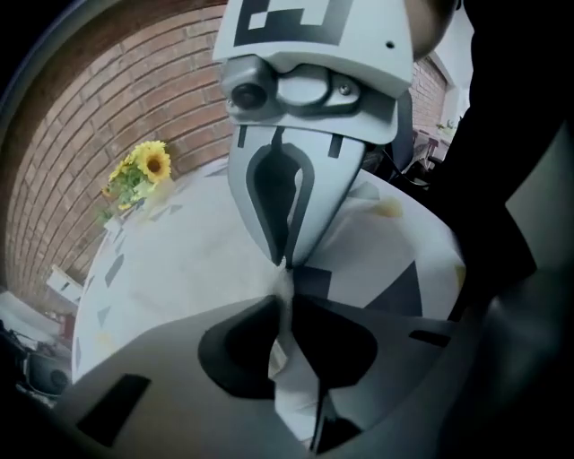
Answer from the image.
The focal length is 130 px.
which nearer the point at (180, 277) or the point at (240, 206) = point at (240, 206)
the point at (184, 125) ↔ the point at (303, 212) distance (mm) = 481
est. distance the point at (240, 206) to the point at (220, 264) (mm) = 75
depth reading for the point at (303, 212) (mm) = 101
